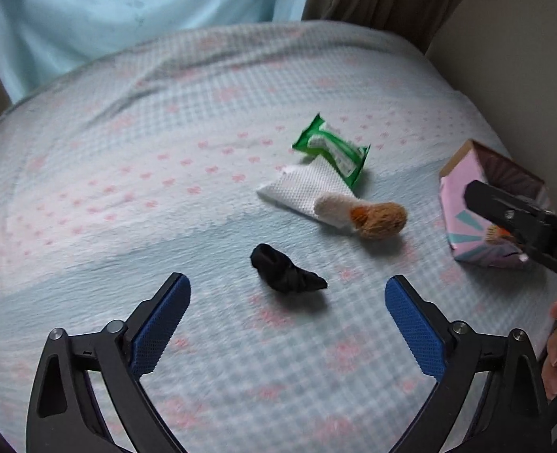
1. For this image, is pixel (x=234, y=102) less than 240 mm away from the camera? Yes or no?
no
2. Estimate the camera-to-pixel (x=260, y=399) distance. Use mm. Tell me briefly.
It's 211 mm away.
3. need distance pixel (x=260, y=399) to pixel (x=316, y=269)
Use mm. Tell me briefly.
I'd say 166 mm.
